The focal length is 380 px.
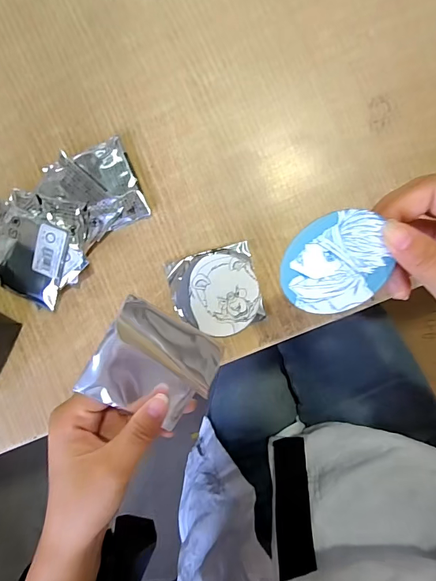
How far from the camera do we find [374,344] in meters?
0.404

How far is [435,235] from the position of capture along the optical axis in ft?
0.699

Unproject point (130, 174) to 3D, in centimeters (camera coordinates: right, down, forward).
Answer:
(-6.9, -9.2, 30.0)

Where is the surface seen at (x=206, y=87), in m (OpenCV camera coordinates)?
(-0.009, -0.163, 0.303)

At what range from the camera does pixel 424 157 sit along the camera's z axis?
29.4 cm

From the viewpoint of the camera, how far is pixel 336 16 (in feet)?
0.975

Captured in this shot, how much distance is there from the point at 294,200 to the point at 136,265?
0.137 meters

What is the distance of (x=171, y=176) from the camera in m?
0.305

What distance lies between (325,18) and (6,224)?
0.295m

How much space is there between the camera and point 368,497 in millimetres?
353

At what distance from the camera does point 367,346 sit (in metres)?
0.405

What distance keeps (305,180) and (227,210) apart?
0.216 ft

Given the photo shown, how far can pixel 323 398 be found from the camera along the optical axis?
1.400 ft

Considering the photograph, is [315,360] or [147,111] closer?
[147,111]

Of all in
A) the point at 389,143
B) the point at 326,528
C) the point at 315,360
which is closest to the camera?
the point at 389,143

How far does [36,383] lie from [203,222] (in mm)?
192

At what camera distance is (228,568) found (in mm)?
355

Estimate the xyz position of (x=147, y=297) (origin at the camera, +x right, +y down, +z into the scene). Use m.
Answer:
(-0.057, 0.005, 0.305)

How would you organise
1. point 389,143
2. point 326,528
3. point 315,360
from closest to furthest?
point 389,143 < point 326,528 < point 315,360

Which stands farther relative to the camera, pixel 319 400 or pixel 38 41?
pixel 319 400

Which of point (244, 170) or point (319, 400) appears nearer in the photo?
point (244, 170)

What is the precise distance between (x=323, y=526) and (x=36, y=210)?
36.4 centimetres

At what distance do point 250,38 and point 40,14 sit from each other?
0.175 m
